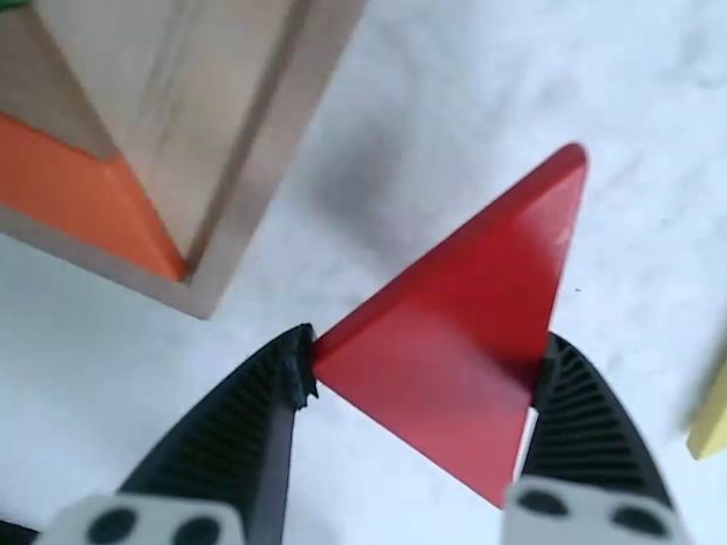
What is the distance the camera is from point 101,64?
13.3 cm

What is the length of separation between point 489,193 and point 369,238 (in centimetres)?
3.7

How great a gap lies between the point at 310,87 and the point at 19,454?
195 millimetres

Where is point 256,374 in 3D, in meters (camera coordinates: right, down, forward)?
(-0.022, 0.021, 0.109)

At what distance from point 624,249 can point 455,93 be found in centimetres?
7.0

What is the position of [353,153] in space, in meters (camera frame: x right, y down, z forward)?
(-0.003, -0.033, 0.145)

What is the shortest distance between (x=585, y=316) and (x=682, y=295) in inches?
1.13

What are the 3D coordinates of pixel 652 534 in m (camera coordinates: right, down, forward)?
(0.038, 0.035, 0.071)

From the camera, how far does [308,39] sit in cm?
12.9

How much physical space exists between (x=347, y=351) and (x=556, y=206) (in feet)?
0.174

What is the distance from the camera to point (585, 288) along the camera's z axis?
164mm

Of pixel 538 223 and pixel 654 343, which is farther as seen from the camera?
pixel 654 343

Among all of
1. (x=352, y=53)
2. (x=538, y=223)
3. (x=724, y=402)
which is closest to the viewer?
(x=538, y=223)

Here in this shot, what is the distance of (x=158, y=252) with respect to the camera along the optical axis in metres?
0.153

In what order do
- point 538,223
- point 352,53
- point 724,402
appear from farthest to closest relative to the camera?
point 724,402
point 352,53
point 538,223

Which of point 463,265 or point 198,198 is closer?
point 463,265

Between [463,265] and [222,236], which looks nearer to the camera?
[463,265]

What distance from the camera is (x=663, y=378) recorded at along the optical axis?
181 millimetres

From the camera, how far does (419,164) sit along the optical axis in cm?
14.6

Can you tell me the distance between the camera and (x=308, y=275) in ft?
0.548

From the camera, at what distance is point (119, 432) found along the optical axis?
0.678 feet

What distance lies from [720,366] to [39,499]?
274 mm

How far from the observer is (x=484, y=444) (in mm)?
134
